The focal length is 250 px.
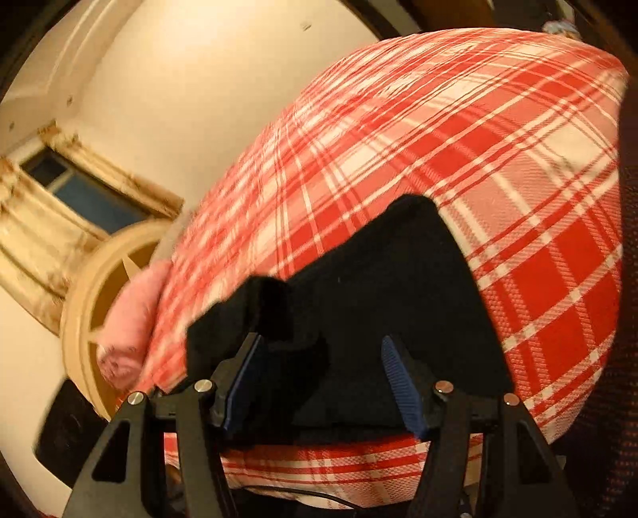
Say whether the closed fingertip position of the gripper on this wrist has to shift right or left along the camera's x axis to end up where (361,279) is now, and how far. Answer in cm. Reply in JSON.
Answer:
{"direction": "right", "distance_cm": 2.7}

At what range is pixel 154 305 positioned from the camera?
0.87 meters

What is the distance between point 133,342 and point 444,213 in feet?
3.20

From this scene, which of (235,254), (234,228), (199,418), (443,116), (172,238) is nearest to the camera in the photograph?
(199,418)

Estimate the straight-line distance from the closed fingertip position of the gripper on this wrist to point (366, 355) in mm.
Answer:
41

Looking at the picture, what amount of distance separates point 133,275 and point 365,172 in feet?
5.42

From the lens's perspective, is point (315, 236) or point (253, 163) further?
point (253, 163)

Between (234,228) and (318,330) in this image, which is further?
(234,228)

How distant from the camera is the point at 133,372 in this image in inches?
26.95

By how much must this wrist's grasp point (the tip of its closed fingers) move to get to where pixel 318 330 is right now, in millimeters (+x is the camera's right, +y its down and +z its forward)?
(-3, 7, 58)

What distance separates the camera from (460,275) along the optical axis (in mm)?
127

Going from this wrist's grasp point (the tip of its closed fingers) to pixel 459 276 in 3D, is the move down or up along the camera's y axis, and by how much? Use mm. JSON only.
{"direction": "up", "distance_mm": 35}

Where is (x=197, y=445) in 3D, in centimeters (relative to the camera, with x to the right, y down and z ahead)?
(-3.2, 4.4, 4.6)

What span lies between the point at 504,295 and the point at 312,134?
19.07 inches

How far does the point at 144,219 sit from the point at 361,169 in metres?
2.12

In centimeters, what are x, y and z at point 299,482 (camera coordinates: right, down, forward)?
(-2.0, 18.4, 15.8)

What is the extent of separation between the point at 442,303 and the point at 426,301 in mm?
11

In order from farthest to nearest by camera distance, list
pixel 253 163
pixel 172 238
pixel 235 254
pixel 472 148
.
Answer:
1. pixel 172 238
2. pixel 253 163
3. pixel 235 254
4. pixel 472 148

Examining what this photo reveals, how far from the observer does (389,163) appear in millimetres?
228

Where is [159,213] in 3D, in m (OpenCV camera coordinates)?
(-1.364, -0.509, 1.694)

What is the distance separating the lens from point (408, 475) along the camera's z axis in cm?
11.3

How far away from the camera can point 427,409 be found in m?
0.06

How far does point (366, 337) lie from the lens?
15.8cm

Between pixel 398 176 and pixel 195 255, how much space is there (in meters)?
0.73

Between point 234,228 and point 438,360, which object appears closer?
point 438,360

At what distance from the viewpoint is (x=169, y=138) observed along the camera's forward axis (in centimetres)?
162.7

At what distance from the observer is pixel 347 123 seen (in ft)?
1.23
